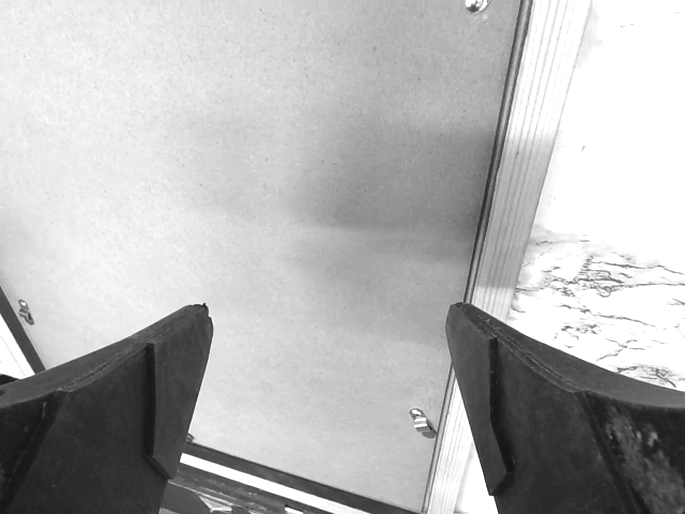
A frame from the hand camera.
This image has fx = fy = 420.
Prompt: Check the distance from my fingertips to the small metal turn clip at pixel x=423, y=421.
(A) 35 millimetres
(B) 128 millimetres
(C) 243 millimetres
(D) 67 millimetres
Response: B

